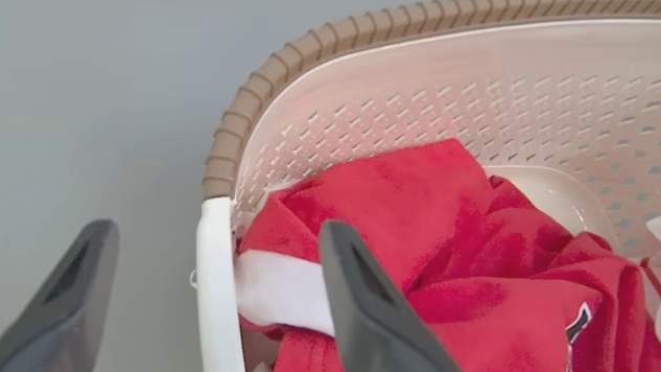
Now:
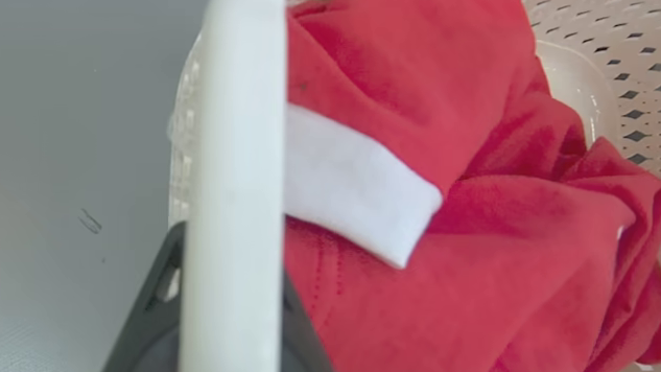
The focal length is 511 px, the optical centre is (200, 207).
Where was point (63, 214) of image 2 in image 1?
[148, 356]
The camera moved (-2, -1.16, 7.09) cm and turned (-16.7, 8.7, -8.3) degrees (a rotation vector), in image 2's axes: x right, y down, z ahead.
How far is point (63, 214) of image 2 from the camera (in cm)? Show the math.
Match in image 1: (148, 356)
Lens distortion: small
Without the rotation = (148, 356) rotated by (16.7, -8.7, 8.3) degrees = (61, 191)
Shift in y = 191 - 214 = -23 px
Pixels from centre = 191 - 207 = -16 px
Depth = (focal length * move down - pixels from centre * move ahead) / shift = (511 * (-1.16) - (-16) * 7.09) / (-23) = (-592.76 - (-113.44)) / (-23) = -479.32 / (-23) = 20.8 cm
